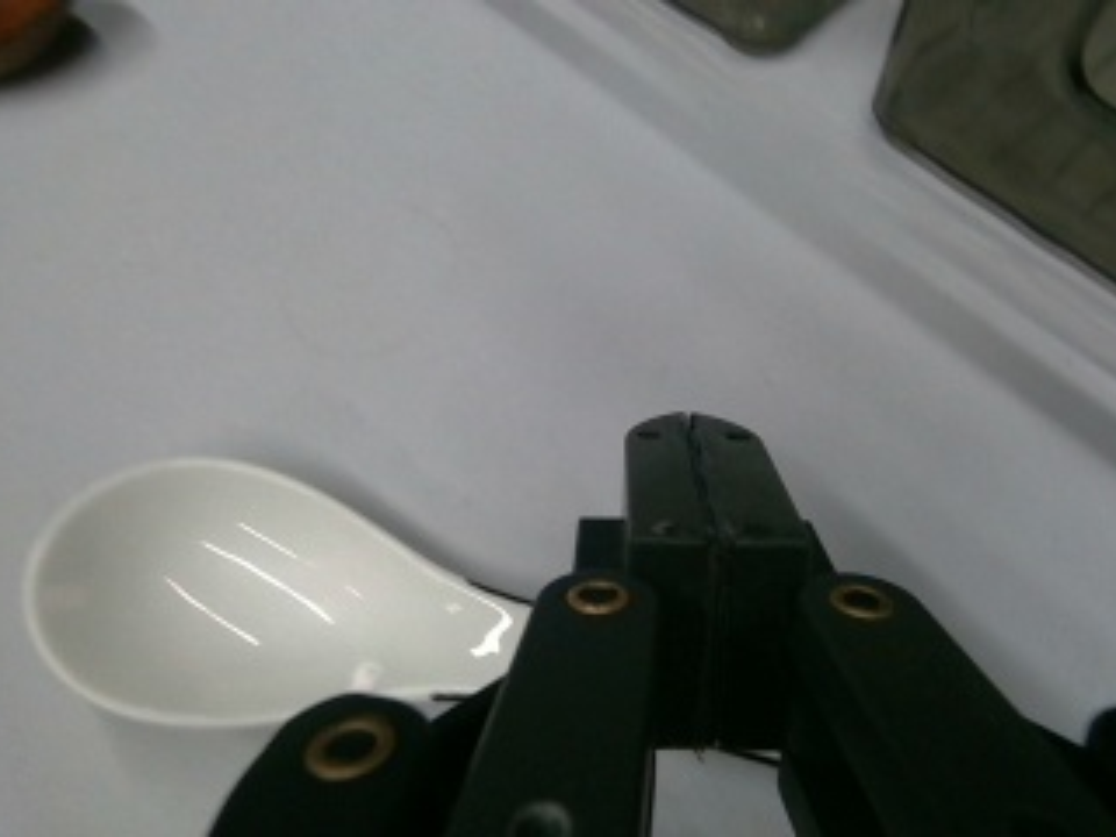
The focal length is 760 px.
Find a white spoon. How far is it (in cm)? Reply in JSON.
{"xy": [228, 601], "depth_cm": 13.3}
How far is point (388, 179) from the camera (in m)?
0.17
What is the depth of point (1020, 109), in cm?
13.1
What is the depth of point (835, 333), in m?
0.14
